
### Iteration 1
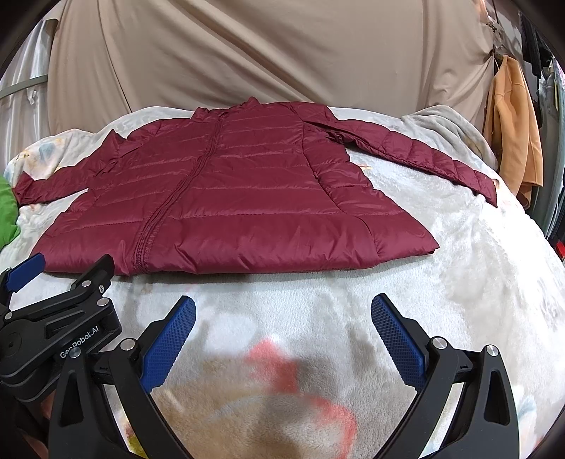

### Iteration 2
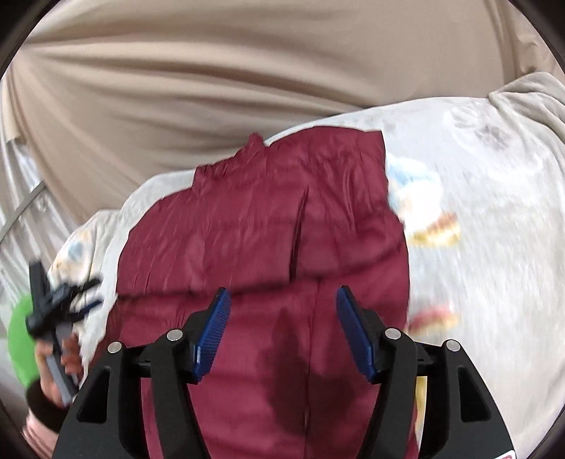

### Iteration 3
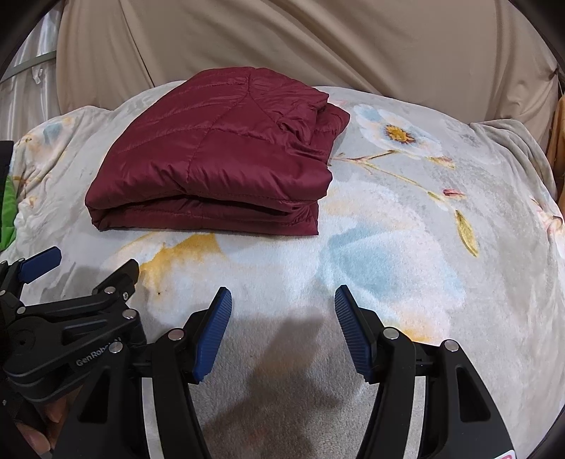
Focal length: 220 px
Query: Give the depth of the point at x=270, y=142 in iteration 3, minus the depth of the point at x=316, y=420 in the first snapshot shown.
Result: 1.8 inches
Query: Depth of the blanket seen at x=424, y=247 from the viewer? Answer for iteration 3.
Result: 6.7 inches
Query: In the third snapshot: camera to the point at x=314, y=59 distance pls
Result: 14.7 inches
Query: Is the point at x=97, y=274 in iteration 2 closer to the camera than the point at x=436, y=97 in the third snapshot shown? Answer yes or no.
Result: no
